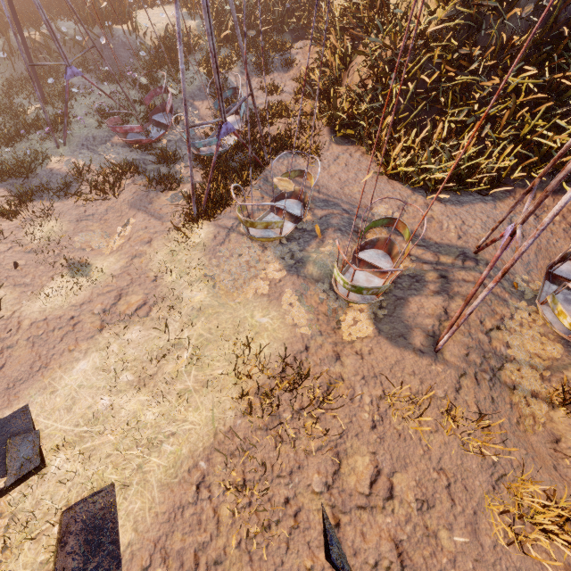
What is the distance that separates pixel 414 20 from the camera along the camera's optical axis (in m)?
8.59

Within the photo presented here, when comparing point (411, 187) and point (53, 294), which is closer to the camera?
point (53, 294)

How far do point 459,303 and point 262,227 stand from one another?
4272 mm

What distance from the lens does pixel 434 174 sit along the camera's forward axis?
743 cm

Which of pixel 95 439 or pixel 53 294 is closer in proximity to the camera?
pixel 95 439

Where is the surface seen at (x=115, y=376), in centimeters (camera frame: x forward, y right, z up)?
(481, -286, -154)

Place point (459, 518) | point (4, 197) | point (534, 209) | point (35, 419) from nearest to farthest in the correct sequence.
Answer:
point (459, 518)
point (534, 209)
point (35, 419)
point (4, 197)

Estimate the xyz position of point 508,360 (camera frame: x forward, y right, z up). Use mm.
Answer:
(5438, 4240, -1436)

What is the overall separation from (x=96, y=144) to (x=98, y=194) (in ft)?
9.04

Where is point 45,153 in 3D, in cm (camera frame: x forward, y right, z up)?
(867, -730, 400)

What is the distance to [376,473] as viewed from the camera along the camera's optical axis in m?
4.06

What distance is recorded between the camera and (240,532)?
3.68m

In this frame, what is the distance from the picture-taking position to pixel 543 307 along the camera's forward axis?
548cm

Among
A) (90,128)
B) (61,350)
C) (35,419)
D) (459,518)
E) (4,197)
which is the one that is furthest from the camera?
(90,128)

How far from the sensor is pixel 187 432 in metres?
4.36

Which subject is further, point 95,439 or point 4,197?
point 4,197

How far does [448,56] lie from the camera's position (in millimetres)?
8203

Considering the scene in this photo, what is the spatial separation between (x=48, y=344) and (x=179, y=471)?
3.39 metres

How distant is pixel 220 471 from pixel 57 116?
12.7 metres

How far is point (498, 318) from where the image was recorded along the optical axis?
5.80 meters

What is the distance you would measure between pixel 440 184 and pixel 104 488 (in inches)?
370

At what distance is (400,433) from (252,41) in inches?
666

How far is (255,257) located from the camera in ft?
22.0
